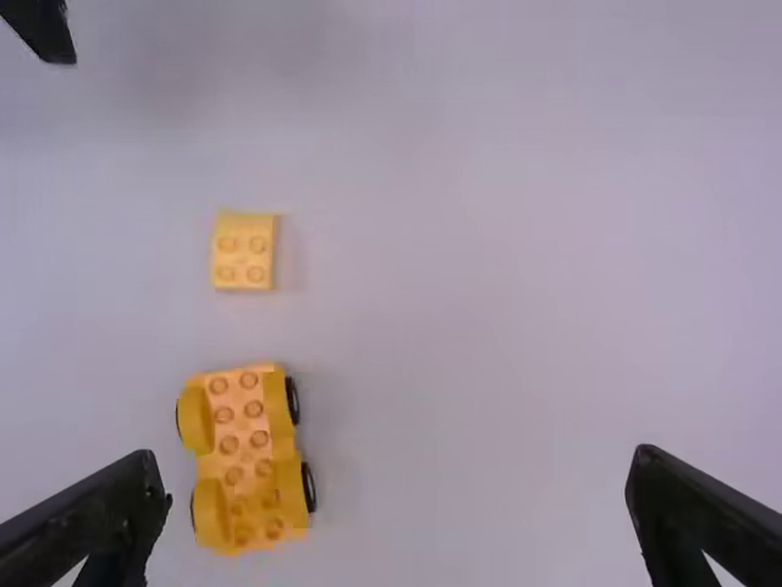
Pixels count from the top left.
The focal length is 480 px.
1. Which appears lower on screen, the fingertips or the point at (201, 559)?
the point at (201, 559)
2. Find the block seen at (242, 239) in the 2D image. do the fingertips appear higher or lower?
lower
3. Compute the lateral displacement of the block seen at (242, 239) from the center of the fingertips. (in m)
left by 0.084 meters
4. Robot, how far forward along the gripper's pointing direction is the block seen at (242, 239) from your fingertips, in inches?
7.1 inches
